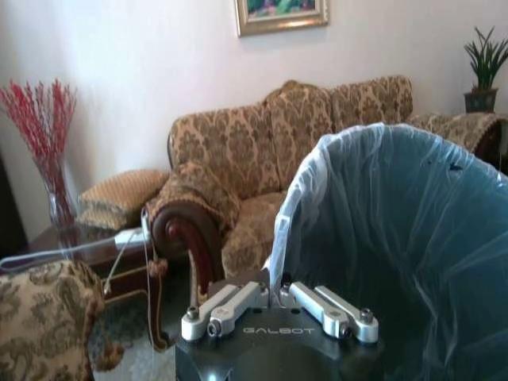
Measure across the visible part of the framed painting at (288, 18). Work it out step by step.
True span ≈ 80.7 cm
Endpoints: (237, 18), (328, 18)
Span in pixels = 328 - 237 = 91 px
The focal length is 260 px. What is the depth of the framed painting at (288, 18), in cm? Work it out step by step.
Distance from the camera = focal length × true span / span in pixels = 260 × 80.7 / 91 = 230.6 cm
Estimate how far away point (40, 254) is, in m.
1.412
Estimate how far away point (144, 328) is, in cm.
160.8
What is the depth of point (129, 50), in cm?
194.5
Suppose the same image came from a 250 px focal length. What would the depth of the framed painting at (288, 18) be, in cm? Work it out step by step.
Distance from the camera = focal length × true span / span in pixels = 250 × 80.7 / 91 = 221.7 cm
